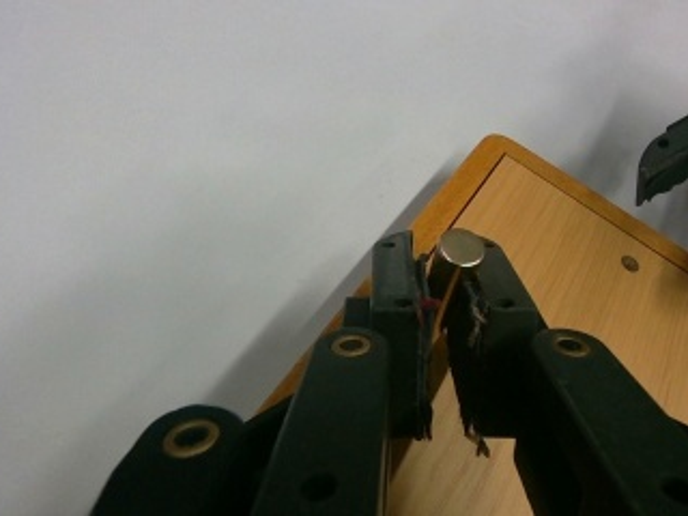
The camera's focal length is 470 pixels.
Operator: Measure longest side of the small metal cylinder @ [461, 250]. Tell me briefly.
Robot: Roughly 14 mm.
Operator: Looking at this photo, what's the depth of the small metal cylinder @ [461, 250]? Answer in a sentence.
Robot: I'd estimate 88 mm.
